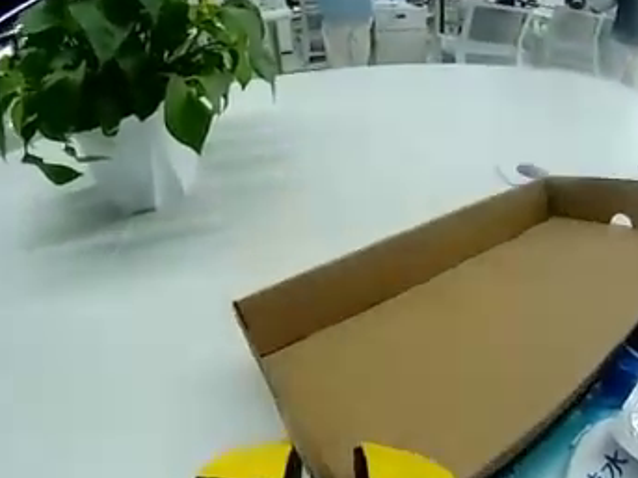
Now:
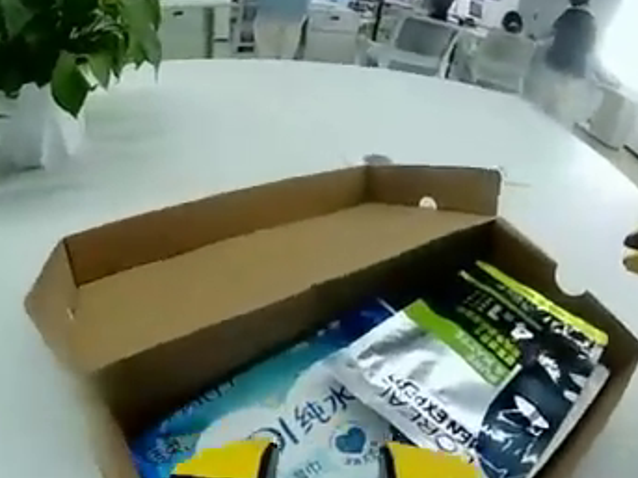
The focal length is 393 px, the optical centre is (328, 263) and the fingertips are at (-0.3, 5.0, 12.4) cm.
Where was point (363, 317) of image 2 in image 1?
[622, 371]
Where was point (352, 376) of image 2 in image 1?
[632, 440]
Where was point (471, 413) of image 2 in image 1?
out of view
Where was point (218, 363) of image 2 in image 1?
[507, 458]
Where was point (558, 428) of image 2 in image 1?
out of view
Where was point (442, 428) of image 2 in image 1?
out of view
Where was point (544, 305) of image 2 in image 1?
out of view
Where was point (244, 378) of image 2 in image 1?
[525, 464]
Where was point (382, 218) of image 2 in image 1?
[581, 241]
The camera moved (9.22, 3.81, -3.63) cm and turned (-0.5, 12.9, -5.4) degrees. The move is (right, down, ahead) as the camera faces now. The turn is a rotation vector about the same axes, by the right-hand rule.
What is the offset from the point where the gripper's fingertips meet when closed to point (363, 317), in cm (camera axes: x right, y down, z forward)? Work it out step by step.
In image 1: (622, 371)
Lens distortion: too large to triangulate
Depth by eye ≈ 23.1 cm
Right of the camera = (x - centre x) · depth / focal length = (363 - 328) · 23.1 / 393 = 2.1 cm
Down from the camera = (y - centre y) · depth / focal length = (317 - 263) · 23.1 / 393 = 3.2 cm
From the fingertips = (right, down, depth) - fingertips = (2.1, 3.2, 23.1) - (-0.3, 5.0, 12.4) = (2.4, -1.8, 10.7) cm
Between the fingers? no
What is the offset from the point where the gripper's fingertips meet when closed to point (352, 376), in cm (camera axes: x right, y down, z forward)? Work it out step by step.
In image 1: (632, 440)
Lens distortion: too large to triangulate
Depth by eye ≈ 19.4 cm
Right of the camera ≈ 1.2 cm
Down from the camera ≈ 5.8 cm
From the fingertips = (right, down, depth) - fingertips = (1.2, 5.8, 19.4) - (-0.3, 5.0, 12.4) = (1.5, 0.8, 7.0) cm
Between the fingers? no
